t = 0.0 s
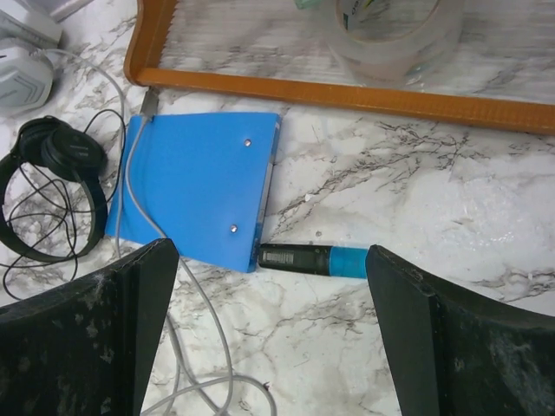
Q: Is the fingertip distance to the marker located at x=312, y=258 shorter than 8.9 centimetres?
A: No.
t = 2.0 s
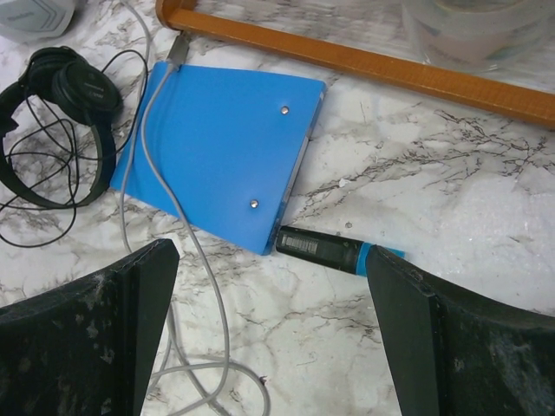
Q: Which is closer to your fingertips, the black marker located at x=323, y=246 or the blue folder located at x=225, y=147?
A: The black marker.
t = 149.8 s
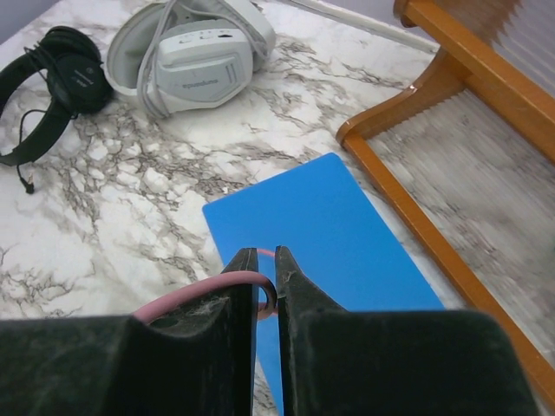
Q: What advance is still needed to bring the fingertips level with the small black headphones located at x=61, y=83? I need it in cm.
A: Approx. 28.6 centimetres.
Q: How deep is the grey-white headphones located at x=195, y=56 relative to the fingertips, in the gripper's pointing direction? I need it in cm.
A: Approx. 26.4 centimetres.
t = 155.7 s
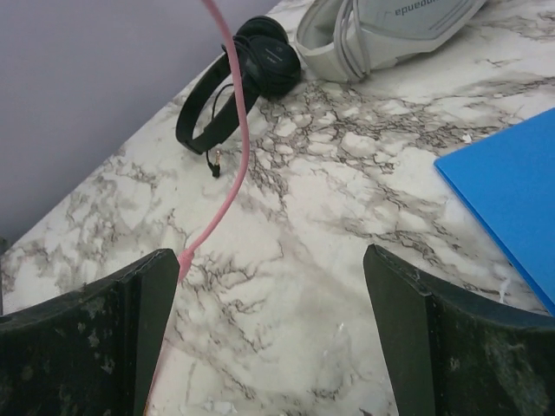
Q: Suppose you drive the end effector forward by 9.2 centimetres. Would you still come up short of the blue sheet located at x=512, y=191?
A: No.
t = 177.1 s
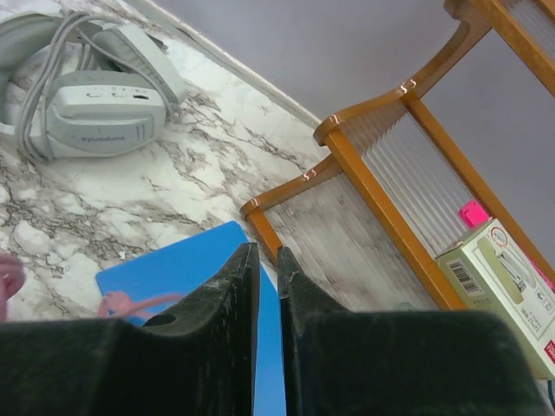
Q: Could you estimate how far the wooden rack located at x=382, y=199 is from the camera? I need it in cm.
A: Approx. 29.0 centimetres.
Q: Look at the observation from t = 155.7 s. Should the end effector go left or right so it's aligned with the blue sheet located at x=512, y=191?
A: Right.
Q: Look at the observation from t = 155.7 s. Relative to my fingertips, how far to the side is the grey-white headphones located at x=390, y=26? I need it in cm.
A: Right 10.0 centimetres.
